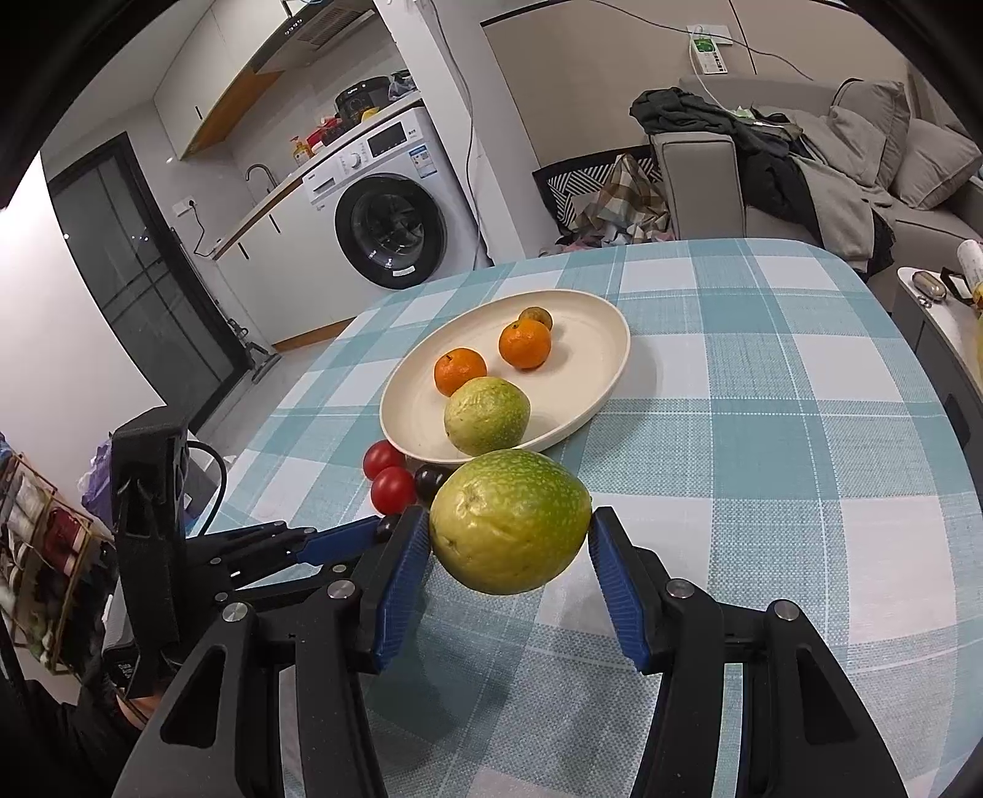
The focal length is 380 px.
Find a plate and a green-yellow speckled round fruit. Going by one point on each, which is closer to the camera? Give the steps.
Plate: pixel (568, 389), depth ≈ 25.4 cm
Green-yellow speckled round fruit: pixel (510, 516), depth ≈ 9.8 cm
Comparison: 9.8 < 25.4
Closer: green-yellow speckled round fruit
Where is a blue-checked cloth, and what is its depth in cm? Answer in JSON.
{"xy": [773, 441], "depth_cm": 17.0}
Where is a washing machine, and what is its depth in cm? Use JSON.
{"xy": [400, 189], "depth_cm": 99.7}
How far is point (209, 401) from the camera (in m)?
1.704
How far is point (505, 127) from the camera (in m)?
1.027
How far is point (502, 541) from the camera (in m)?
0.097
